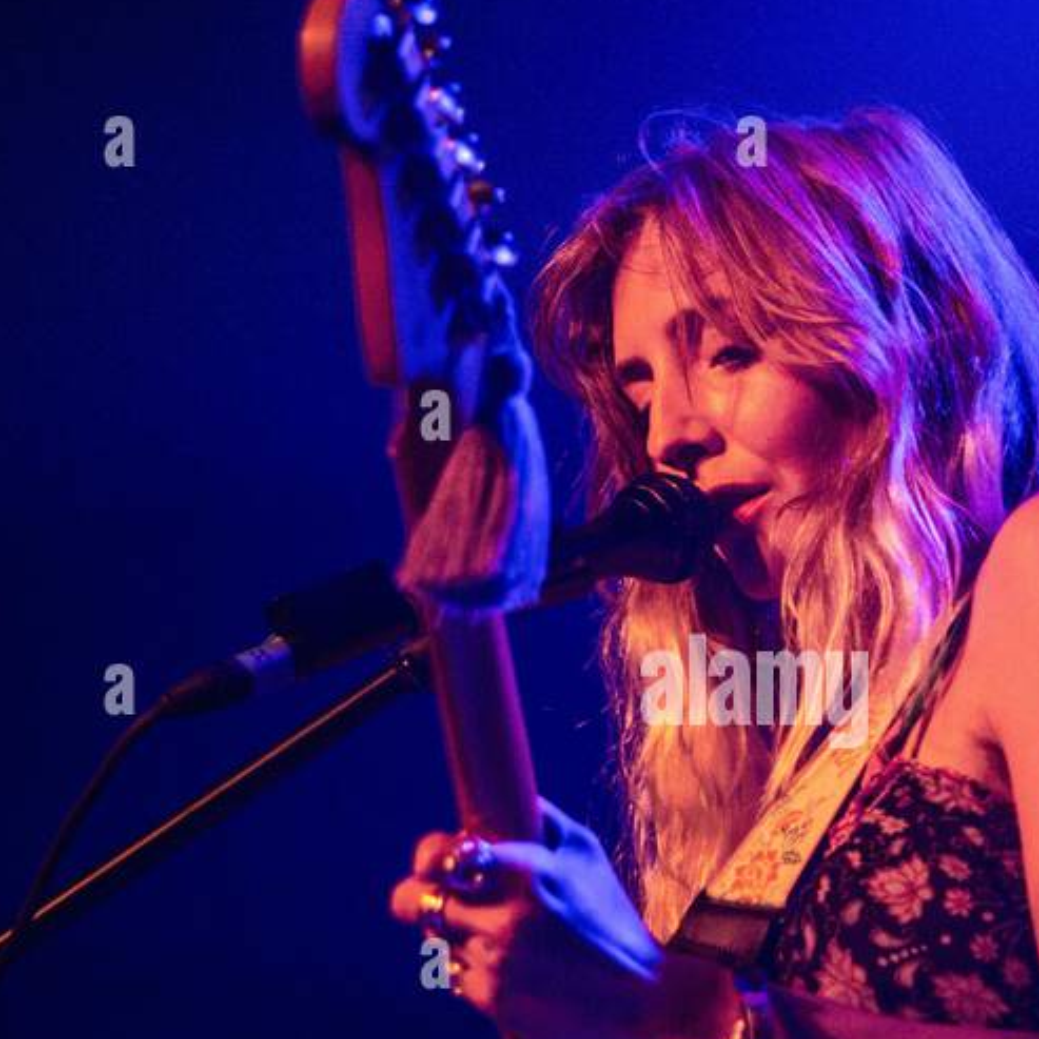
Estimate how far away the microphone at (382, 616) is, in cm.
150.0
